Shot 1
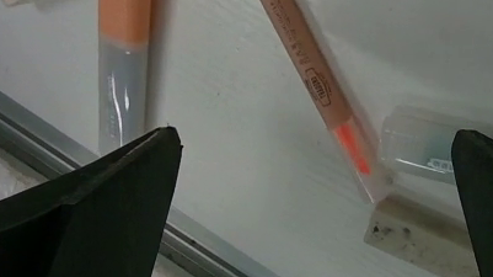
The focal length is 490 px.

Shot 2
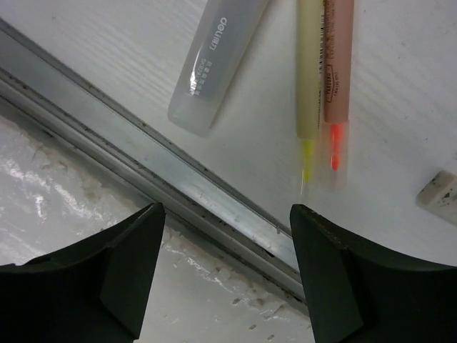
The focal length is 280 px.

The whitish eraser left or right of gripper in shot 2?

right

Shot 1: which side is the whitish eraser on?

right

